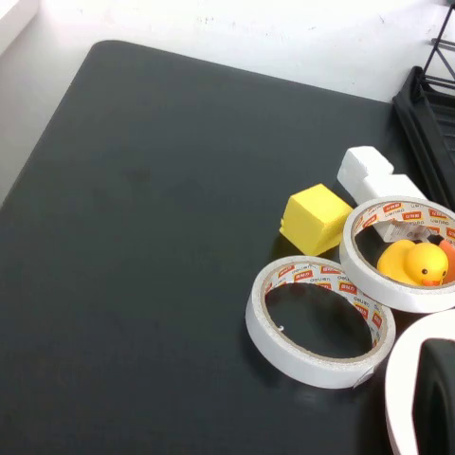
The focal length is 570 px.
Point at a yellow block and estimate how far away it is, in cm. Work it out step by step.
Pixel: (315, 215)
Endpoints: (294, 245), (335, 195)
Size in the image = √((335 − 294)² + (245 − 195)²) = 65 px
Actual size ≈ 4.8 cm
Distance = focal length × actual size ÷ size in the image = 570 × 4.8 ÷ 65 = 42.1 cm
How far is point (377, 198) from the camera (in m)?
0.422
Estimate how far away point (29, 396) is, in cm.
29.7
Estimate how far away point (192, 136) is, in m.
0.524
